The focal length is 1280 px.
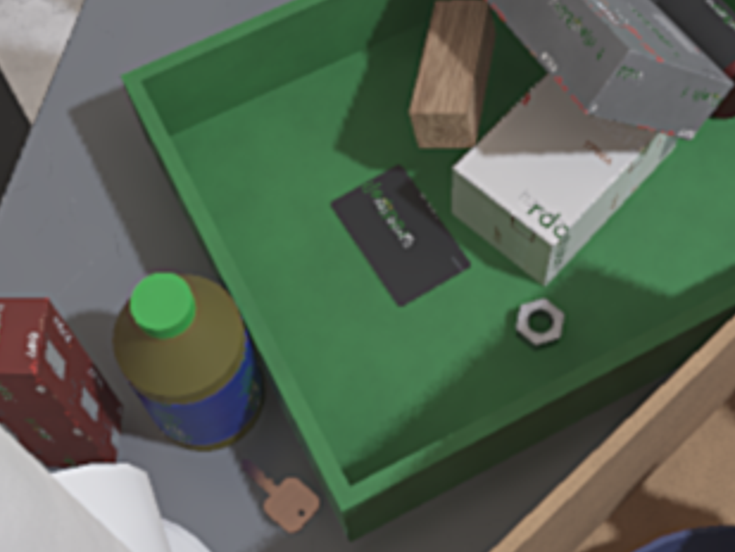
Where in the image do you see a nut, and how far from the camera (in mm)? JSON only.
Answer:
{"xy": [543, 312], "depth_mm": 770}

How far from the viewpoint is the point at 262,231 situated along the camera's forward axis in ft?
2.65

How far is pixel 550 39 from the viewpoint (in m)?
0.69

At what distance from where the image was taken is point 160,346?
647 millimetres

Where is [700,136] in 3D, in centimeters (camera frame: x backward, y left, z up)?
(-82.2, -21.7, 9.0)

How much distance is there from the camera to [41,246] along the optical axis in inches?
32.08

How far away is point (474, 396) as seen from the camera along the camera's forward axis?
759mm

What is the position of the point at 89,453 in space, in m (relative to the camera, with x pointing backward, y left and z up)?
(-0.724, 0.155, -0.099)

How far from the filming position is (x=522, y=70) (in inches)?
33.40

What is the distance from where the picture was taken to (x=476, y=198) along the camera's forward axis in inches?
29.94

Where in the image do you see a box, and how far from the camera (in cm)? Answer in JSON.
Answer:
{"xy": [550, 177], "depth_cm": 74.7}

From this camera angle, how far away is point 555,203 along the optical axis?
0.74 meters

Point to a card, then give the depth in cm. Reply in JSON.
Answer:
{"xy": [400, 236], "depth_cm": 80.2}
